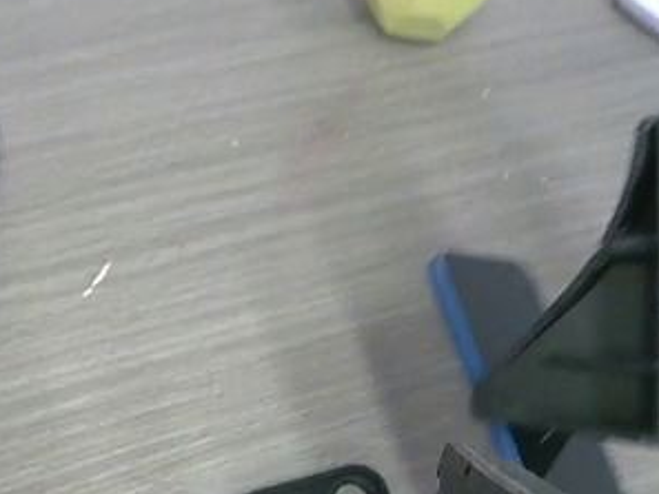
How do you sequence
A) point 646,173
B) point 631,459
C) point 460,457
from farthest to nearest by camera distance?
point 631,459, point 646,173, point 460,457

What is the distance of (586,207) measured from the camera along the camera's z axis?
20.14 inches

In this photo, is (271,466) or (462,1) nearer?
(271,466)

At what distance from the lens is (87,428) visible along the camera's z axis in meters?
0.390

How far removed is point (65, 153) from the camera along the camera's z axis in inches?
18.22

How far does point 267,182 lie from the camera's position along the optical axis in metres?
0.478

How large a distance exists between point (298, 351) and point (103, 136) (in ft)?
0.527

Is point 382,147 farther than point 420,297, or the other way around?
point 382,147

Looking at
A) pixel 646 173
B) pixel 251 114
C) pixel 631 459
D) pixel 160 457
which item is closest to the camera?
pixel 646 173

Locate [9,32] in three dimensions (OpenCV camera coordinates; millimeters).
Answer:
(-183, -123, 497)

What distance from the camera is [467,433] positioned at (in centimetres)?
42.9

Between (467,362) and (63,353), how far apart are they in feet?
0.623

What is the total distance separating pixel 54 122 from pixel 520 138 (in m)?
0.263

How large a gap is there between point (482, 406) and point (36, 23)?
0.343 metres

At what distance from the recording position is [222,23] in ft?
1.736

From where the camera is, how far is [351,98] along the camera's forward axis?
518 mm

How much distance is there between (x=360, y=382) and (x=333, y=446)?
0.120ft

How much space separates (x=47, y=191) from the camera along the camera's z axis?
450 millimetres

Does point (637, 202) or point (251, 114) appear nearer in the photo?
point (637, 202)

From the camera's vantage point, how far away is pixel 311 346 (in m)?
0.435

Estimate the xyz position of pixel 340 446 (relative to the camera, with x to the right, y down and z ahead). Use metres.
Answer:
(0.005, 0.095, 0.412)

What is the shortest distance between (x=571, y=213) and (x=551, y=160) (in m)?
0.035

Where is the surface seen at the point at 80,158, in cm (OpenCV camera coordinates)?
(-13.3, -4.8, 46.4)
